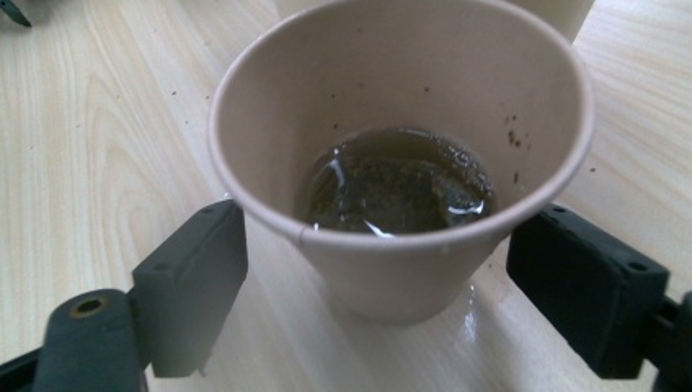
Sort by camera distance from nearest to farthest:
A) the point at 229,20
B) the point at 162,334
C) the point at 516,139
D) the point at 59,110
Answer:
1. the point at 162,334
2. the point at 516,139
3. the point at 59,110
4. the point at 229,20

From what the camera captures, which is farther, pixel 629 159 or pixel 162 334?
pixel 629 159

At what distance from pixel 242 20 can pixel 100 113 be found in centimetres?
11.5

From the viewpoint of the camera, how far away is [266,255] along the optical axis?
0.15m

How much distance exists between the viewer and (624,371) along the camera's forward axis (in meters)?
0.07

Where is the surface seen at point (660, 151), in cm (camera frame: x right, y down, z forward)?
(13.1, -1.8, 14.6)

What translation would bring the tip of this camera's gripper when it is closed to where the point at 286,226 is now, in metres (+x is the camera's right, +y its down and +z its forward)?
(-0.017, -0.003, -0.066)

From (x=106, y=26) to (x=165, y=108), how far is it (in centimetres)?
13.9

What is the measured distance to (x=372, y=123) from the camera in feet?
0.35

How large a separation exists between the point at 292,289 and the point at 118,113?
0.17 meters

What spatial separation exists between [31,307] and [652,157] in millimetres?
265

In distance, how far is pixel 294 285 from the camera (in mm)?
137

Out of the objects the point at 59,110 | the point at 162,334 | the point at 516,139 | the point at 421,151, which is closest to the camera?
the point at 162,334

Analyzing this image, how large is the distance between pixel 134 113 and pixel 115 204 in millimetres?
68

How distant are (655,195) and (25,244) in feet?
0.90

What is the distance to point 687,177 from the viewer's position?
138 mm

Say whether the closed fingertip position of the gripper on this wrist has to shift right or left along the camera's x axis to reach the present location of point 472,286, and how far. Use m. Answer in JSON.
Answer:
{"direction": "right", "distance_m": 0.036}

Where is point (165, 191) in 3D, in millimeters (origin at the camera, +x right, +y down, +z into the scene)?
(-88, -2, 173)

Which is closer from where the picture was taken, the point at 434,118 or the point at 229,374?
the point at 434,118

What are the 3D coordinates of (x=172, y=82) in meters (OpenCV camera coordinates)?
(-0.110, -0.072, 0.224)

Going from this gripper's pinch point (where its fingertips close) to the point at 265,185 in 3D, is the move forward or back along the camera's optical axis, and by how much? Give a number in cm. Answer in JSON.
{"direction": "back", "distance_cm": 3.1}

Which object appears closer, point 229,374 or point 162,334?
point 162,334

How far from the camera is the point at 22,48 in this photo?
28.2 centimetres

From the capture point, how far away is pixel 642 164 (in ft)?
0.47

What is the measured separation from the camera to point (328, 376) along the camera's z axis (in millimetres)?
116

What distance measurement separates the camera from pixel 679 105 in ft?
0.52

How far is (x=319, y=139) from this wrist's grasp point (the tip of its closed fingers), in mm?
30
